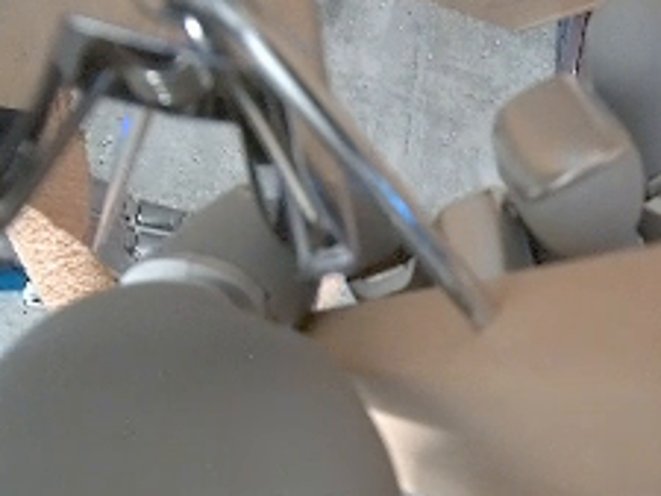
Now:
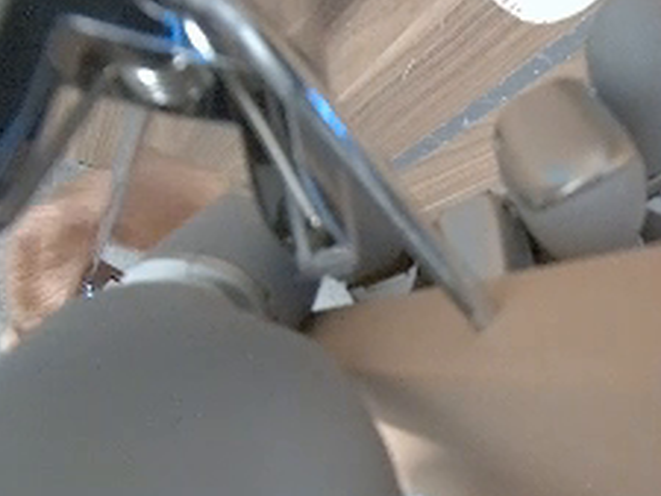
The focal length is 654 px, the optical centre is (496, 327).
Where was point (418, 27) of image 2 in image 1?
out of view
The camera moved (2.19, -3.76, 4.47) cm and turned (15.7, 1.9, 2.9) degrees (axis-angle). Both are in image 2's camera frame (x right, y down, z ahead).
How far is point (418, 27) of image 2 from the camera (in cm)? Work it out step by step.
Same point in image 1: out of view, so can't triangulate
Depth ≈ 42.1 cm
